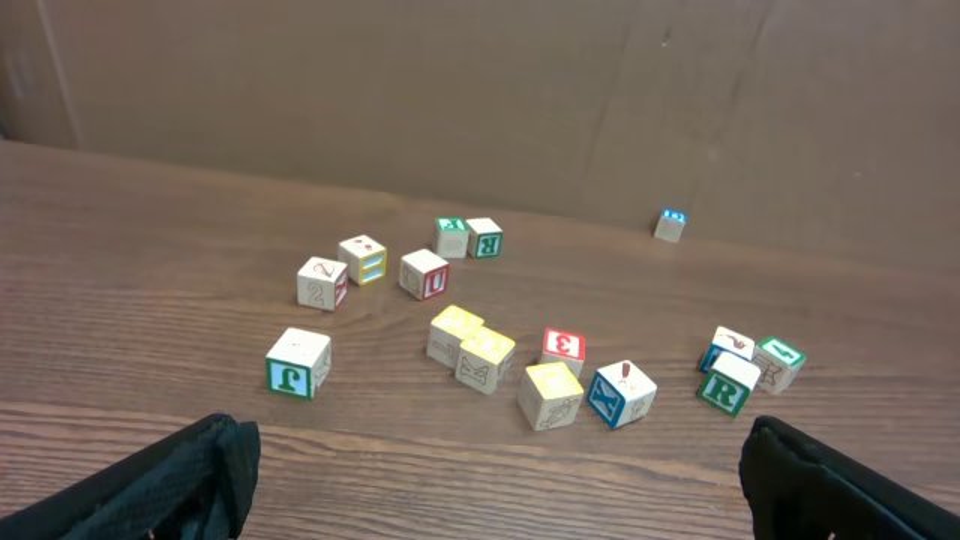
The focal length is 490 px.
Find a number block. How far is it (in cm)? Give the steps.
Position in the image: (297, 357)
Edges: (291, 394), (305, 331)
Apparent size = √((305 - 291)² + (394 - 331)²) = 65 px
Physical size ≈ 4.0 cm
Depth = focal length · physical size / apparent size = 490 · 4.0 / 65 = 30.2 cm
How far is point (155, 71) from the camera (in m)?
0.58
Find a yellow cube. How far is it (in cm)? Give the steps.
Position in the image: (551, 390)
Edges: (518, 400), (582, 392)
Apparent size = √((582 - 518)² + (400 - 392)²) = 64 px
Physical size ≈ 4.4 cm
Depth = focal length · physical size / apparent size = 490 · 4.4 / 64 = 33.7 cm
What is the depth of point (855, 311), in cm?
53.1
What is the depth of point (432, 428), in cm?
30.7
